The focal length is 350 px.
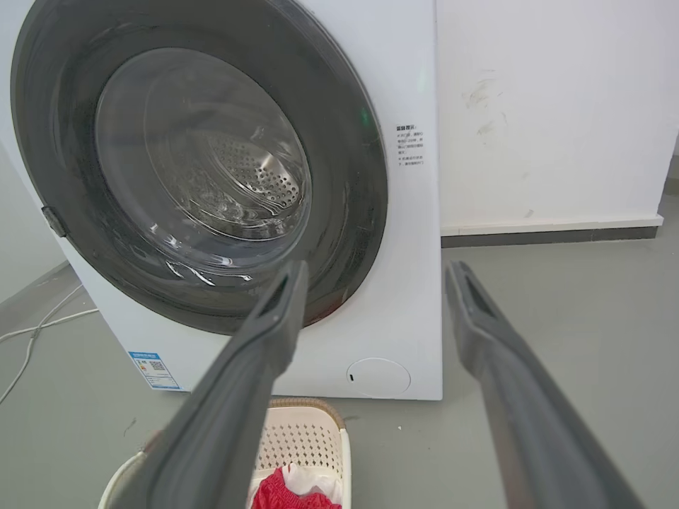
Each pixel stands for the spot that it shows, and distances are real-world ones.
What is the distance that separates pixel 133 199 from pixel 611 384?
89.1 cm

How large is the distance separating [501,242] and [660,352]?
1.661 feet

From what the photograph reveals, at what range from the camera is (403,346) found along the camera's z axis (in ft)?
1.878

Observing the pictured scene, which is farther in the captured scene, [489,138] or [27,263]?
[27,263]

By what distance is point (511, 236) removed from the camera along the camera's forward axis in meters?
1.049

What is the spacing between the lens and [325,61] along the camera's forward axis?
330mm

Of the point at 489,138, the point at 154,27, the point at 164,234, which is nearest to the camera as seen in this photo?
the point at 154,27

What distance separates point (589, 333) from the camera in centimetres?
72.2

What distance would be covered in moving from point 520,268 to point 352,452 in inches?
26.53

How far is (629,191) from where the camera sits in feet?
2.974

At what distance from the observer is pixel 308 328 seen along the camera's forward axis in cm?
58.8

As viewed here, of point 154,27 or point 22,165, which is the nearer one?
point 154,27

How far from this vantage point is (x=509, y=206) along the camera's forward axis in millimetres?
1002

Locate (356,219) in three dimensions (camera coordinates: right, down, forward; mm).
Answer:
(20, -42, 419)

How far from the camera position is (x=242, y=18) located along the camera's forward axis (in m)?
0.336

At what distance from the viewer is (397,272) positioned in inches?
19.46

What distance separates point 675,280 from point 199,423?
3.748ft

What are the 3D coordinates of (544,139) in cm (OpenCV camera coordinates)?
(54.7, -30.9, 88.9)

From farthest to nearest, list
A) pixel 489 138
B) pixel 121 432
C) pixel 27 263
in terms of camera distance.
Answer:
pixel 27 263
pixel 489 138
pixel 121 432

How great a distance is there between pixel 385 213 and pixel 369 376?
0.350 meters

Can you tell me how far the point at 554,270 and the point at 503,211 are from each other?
224 millimetres

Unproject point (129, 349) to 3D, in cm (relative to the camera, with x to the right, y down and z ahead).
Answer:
(-41.0, 18.6, 71.2)

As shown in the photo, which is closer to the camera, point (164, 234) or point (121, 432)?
point (164, 234)
